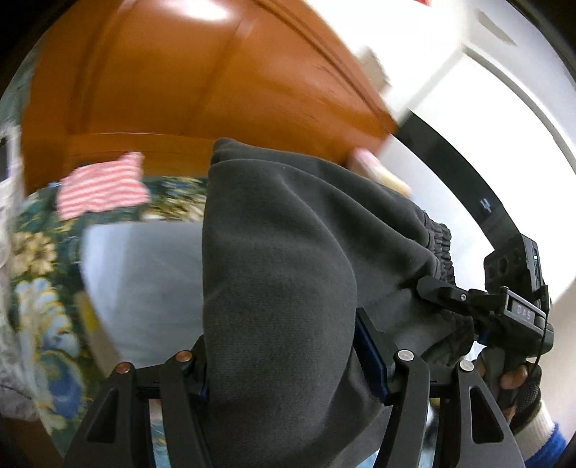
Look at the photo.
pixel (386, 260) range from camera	160 mm
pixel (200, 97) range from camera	404 mm
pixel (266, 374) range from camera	66 mm
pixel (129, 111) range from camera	306 mm
